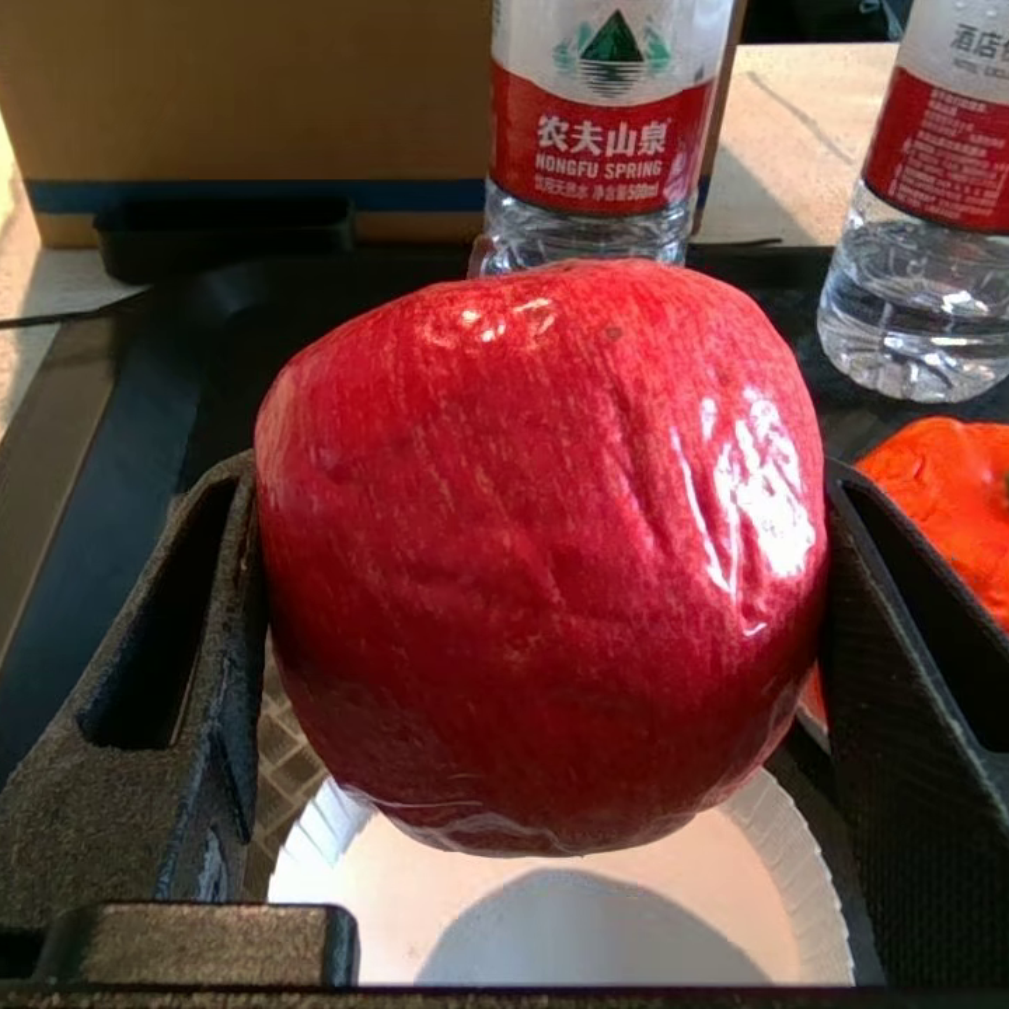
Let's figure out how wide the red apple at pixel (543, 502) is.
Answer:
Approx. 5.8 cm
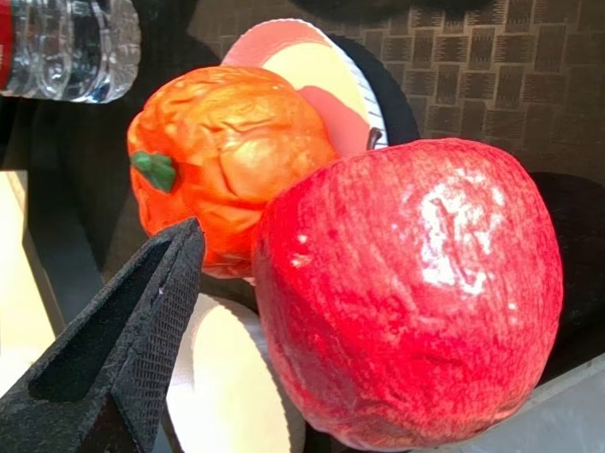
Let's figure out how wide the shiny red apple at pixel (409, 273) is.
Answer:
Approx. 7.1 cm
